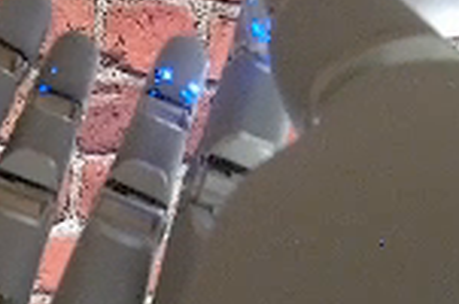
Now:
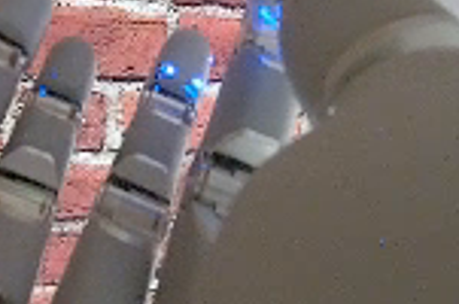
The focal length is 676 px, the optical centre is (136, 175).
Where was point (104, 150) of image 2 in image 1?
hidden
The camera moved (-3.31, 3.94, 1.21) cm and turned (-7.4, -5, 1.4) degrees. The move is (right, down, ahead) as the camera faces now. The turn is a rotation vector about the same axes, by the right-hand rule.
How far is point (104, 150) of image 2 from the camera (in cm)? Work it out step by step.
Same point in image 1: hidden, so can't triangulate
Estimated depth ≈ 62.8 cm
